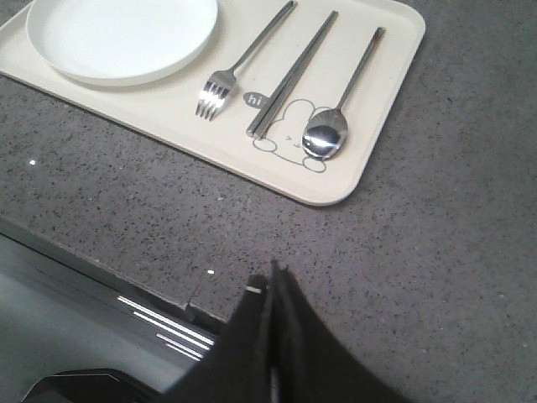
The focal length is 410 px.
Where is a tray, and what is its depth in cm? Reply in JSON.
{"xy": [157, 108], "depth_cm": 37.4}
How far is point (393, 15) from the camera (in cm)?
44.8
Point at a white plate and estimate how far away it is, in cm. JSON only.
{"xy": [101, 42], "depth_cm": 40.9}
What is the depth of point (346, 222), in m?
0.32
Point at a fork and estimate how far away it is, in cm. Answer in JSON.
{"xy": [222, 80], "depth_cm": 37.5}
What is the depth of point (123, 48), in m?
0.41
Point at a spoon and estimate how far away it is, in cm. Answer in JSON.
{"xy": [327, 129], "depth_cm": 35.5}
